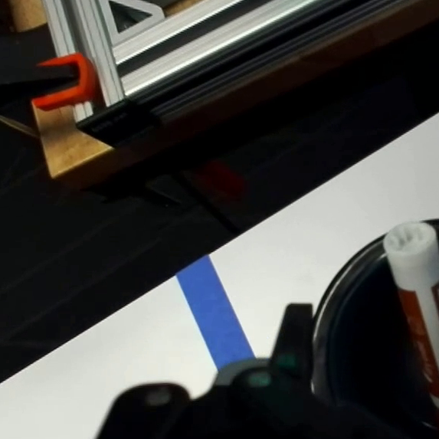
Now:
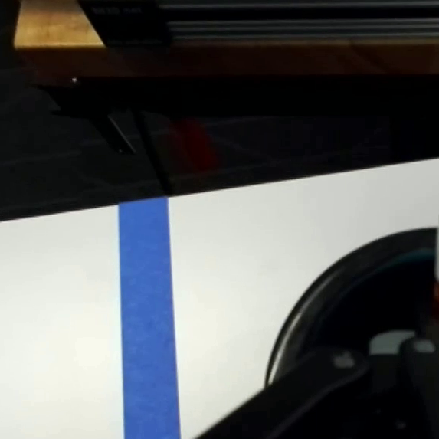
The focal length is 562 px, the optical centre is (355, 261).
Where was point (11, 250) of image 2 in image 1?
[118, 339]
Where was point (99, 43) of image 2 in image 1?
[109, 147]
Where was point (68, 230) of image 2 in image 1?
[149, 308]
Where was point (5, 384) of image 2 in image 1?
hidden
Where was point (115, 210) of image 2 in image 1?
[175, 280]
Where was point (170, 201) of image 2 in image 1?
[212, 257]
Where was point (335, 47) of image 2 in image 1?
[290, 66]
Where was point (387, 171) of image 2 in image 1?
[367, 163]
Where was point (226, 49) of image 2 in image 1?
[205, 107]
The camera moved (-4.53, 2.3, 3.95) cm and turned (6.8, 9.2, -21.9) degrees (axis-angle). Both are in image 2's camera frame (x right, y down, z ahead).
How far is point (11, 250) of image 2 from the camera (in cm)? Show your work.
In image 1: (118, 339)
Lens distortion: small
Corrected for the turn = (118, 339) rotated by (-6.8, -9.2, 21.9) degrees = (-27, 294)
Disparity in y = 294 - 250 = 44 px
Pixels from centre = 294 - 261 = 33 px
Depth = (focal length · move down - pixels from centre · move ahead) / disparity = (562 · 2.3 - 33 · 3.95) / 44 = (1292.6 - 130.35) / 44 = 1162.25 / 44 = 26.4 cm
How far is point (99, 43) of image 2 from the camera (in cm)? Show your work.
In image 1: (109, 147)
Lens distortion: small
Corrected for the turn = (109, 147) rotated by (-6.8, -9.2, 21.9) degrees = (56, 103)
Disparity in y = 103 - 43 = 60 px
Pixels from centre = 103 - 261 = -158 px
Depth = (focal length · move down - pixels from centre · move ahead) / disparity = (562 · 2.3 - (-158) · 3.95) / 60 = (1292.6 - (-624.1)) / 60 = 1916.7 / 60 = 31.9 cm
